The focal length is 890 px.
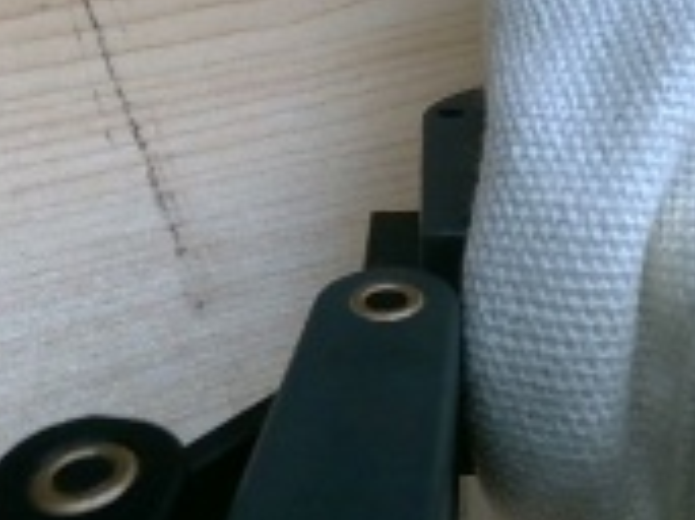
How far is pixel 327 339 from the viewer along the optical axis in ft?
0.247

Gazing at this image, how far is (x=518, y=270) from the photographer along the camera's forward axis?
7.9cm

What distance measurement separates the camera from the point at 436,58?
19.2cm

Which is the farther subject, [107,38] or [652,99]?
[107,38]

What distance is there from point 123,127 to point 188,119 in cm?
1.2

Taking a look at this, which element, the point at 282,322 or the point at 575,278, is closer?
the point at 575,278

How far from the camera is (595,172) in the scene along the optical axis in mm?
76

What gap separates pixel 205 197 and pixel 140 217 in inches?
0.46

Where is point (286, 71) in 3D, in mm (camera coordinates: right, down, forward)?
(-12, -38, 180)

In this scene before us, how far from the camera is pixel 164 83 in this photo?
0.560ft

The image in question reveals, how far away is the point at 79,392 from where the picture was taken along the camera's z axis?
14.0cm

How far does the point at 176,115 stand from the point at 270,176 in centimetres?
2.1

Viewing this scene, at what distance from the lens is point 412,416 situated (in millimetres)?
65

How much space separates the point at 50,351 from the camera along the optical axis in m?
0.142

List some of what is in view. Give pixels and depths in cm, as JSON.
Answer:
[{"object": "wooden bench", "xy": [22, 6], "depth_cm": 17.2}]

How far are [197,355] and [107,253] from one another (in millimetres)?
23

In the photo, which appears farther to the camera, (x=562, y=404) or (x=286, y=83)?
(x=286, y=83)

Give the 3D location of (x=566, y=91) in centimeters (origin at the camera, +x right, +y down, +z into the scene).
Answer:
(2.0, -1.5, 7.8)
